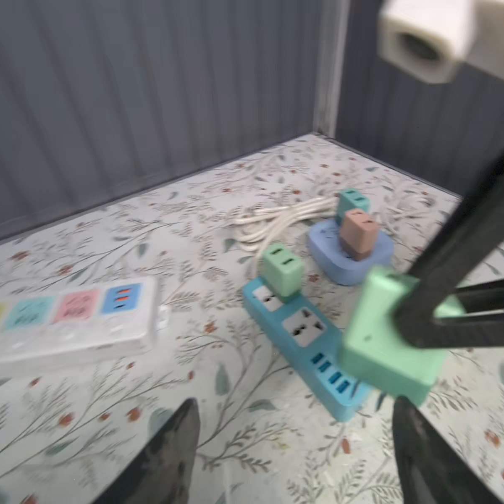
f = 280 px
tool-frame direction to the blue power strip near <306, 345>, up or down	down
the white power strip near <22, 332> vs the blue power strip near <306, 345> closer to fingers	the blue power strip
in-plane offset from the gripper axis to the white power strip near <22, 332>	left by 25.4 cm and down by 9.4 cm
